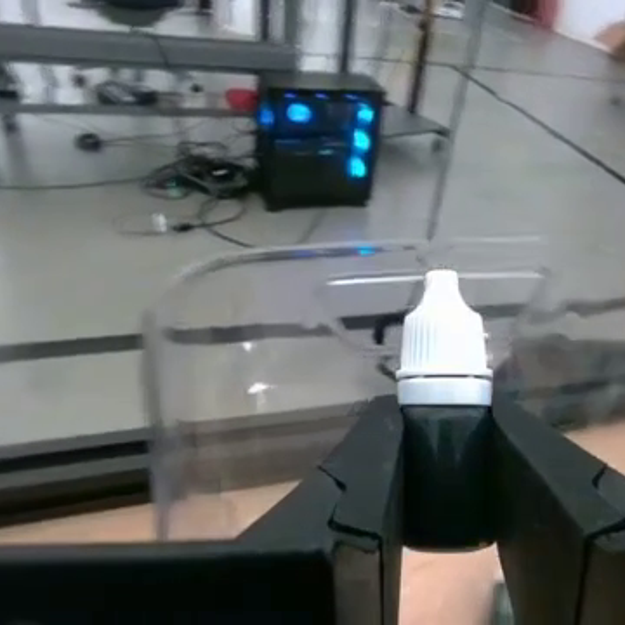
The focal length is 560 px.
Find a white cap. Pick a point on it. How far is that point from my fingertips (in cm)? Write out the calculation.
Where the fingertips would meet: pixel (438, 416), depth ≈ 11.0 cm
White cap: pixel (445, 374), depth ≈ 9.6 cm
Ahead = object depth − fingertip depth = 9.6 − 11.0 = -1.4 cm
Right of the fingertips ≈ 0.0 cm
Down from the fingertips ≈ -1.0 cm
Distance = √(ahead² + right² + down²) = √((-1.4)² + 0.0² + (-1.0)²) = 1.7 cm
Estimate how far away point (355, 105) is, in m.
2.205
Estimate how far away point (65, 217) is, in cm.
196.5
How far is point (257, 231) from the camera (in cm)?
204.7
